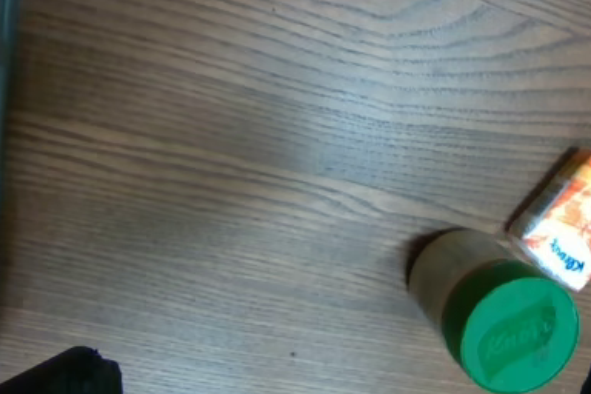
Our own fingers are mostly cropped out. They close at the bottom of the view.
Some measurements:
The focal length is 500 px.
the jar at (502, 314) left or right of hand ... Right.
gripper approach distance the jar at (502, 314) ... 0.13m.
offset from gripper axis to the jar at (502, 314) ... Right 0.08m, then down 0.08m.
